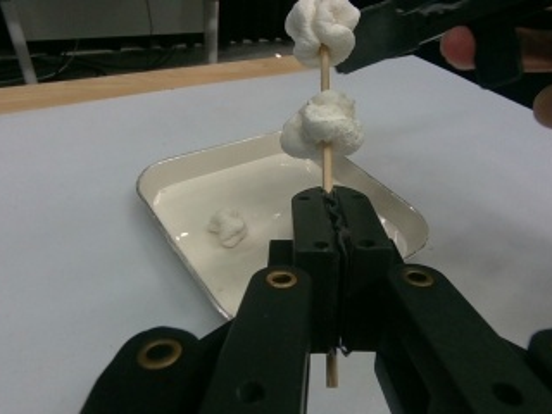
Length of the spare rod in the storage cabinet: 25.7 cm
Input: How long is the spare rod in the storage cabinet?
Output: The spare rod in the storage cabinet is 25.7 cm long.
Input: From this vantage point, how far off is point column 501, row 69?
Output: about 6.3in
Input: Judging from the image, how far is the metal tray seen at column 176, row 163 from point column 185, row 35?
Output: about 79.2in
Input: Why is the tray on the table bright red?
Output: It isn't red; it's off-white.
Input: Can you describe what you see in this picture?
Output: A black gripper holds a wooden skewer with two soft white lumps on it above an off-white tray containing another small white lump, on a pale table with part of a hand at the upper right.
Input: Say the depth of the metal tray seen at column 176, row 163.
Output: about 10.4in
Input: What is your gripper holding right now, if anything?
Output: My gripper is holding a thin wooden stick.
